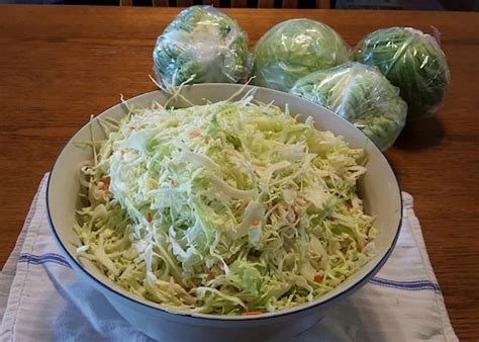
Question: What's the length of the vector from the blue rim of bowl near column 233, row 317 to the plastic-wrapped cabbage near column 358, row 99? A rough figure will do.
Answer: about 43 cm

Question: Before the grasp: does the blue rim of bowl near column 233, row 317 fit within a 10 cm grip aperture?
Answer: no

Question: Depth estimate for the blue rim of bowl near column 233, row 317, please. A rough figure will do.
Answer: about 80 cm

